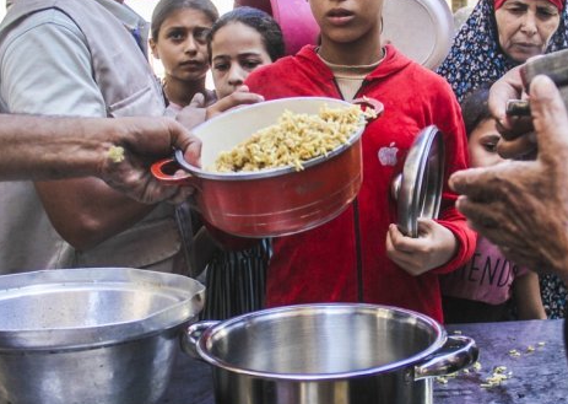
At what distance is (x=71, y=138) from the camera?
159cm

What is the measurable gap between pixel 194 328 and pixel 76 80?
0.76 m

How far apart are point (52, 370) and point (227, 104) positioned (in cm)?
95

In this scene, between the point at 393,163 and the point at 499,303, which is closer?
the point at 393,163

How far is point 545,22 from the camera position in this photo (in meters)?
3.16

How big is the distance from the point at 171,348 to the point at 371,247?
0.98 meters

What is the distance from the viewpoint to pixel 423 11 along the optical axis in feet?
11.3

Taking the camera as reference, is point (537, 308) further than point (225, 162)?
Yes

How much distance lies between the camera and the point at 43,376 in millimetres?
1316

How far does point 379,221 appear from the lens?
228cm

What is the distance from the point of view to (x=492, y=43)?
10.7ft

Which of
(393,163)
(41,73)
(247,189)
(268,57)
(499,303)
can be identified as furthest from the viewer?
(268,57)

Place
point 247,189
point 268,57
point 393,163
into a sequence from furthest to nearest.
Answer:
point 268,57 > point 393,163 > point 247,189

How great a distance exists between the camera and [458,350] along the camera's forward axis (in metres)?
1.26

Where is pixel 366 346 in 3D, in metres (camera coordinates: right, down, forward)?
(0.18, 0.31, 1.57)

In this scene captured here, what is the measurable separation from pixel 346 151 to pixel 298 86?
935 millimetres

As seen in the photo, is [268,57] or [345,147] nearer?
[345,147]

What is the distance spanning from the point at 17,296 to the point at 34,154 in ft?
1.07

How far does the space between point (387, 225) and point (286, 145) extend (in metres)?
0.78

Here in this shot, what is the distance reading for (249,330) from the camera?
153 cm

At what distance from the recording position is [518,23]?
3143mm

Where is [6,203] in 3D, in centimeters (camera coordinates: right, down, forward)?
(-74, 0, 204)

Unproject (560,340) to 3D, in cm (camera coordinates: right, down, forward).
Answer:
(74, 37, 192)
